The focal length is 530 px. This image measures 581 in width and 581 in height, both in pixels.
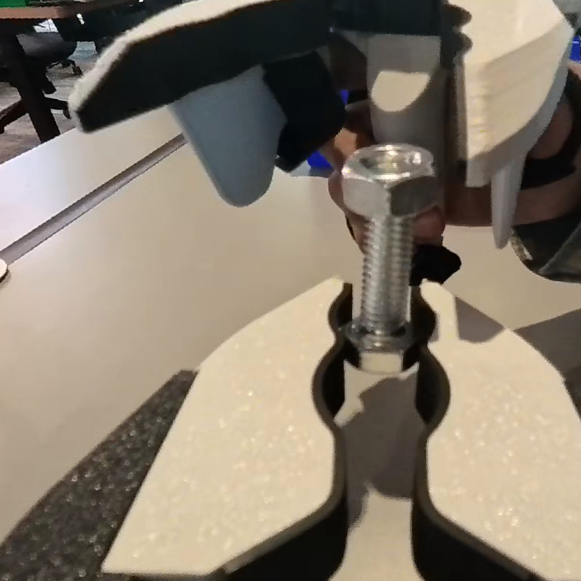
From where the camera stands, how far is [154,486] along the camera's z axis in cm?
7.6

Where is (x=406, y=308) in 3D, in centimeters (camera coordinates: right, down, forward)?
(2.5, 0.4, 10.7)

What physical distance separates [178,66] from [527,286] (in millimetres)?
276

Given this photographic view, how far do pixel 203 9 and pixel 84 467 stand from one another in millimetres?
125

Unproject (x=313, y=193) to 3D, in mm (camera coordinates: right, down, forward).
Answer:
(26, -89, 513)

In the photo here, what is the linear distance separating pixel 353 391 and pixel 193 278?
17.4 cm

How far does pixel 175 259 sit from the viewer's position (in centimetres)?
44.2

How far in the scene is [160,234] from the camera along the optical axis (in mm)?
478

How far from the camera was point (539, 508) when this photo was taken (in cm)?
6.5

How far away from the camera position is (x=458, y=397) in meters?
0.085

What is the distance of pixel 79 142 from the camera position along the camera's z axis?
2.353ft

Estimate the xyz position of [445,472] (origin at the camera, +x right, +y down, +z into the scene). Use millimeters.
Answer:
(22, 26, 72)

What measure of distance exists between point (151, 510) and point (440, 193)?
15.9 cm

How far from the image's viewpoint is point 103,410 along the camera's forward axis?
30.9 cm

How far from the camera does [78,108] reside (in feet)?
0.435

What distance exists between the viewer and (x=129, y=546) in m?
0.068
